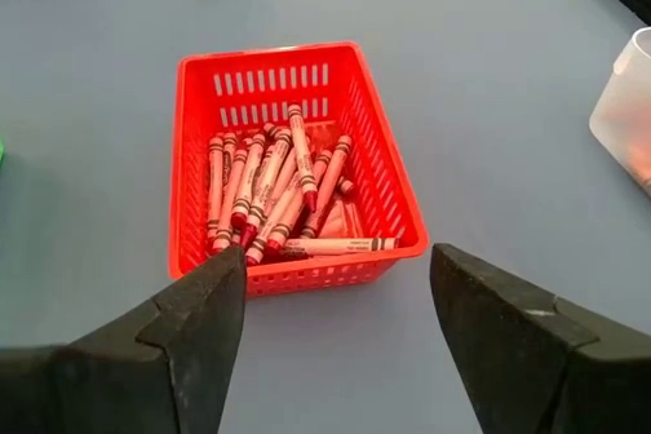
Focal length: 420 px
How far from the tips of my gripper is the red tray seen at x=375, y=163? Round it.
13 centimeters
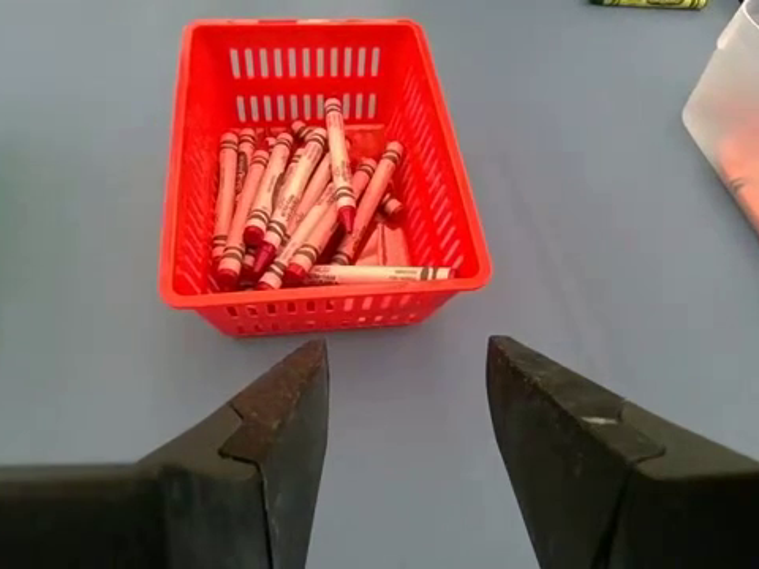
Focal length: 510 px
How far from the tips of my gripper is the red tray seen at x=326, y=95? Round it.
20 centimeters
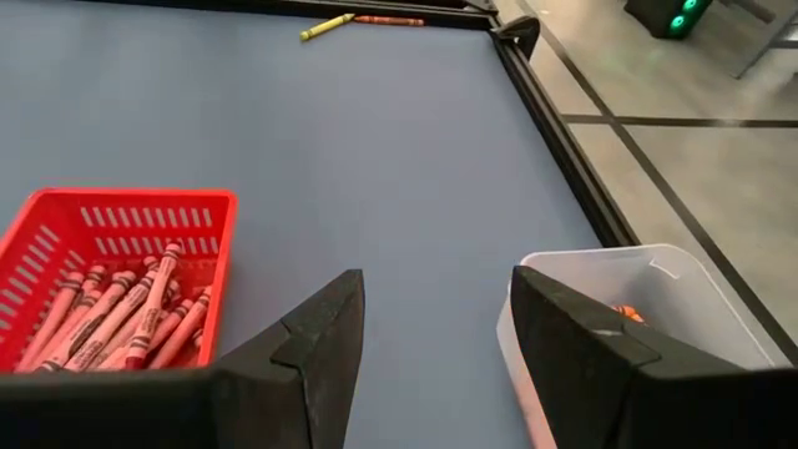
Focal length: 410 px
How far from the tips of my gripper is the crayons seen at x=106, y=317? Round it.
22 centimeters
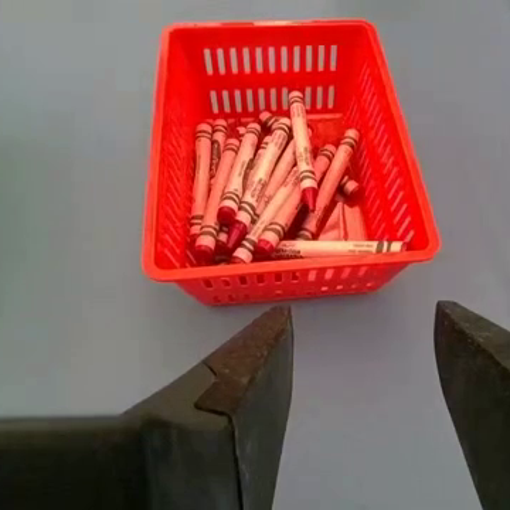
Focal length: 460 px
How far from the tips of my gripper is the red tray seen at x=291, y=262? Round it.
7 centimeters
